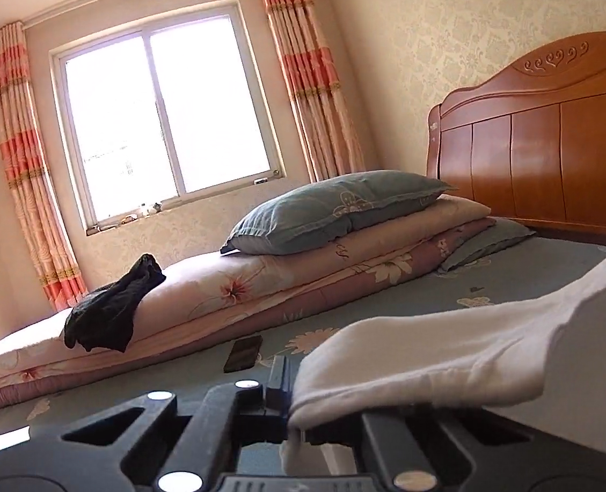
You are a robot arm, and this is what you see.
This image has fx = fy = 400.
the dark garment seen at (115, 304) or the grey-green pillow seen at (335, 210) nearer camera:
The dark garment.
the carved wooden headboard seen at (587, 145) to the grey-green pillow seen at (335, 210) straight line:
0.83 m.
the carved wooden headboard seen at (587, 145) or the point at (309, 127) in front:
The carved wooden headboard seen at (587, 145).
depth to the point at (212, 42):
2.58 m.
